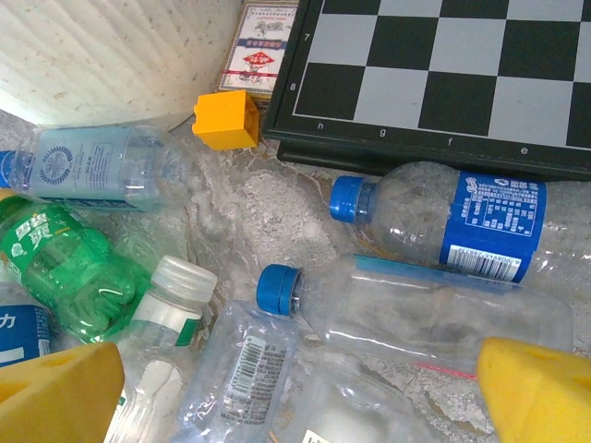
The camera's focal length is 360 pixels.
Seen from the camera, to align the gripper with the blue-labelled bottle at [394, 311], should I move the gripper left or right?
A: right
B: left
A
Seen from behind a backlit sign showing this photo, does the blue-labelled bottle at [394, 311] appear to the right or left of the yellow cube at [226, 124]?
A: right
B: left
B
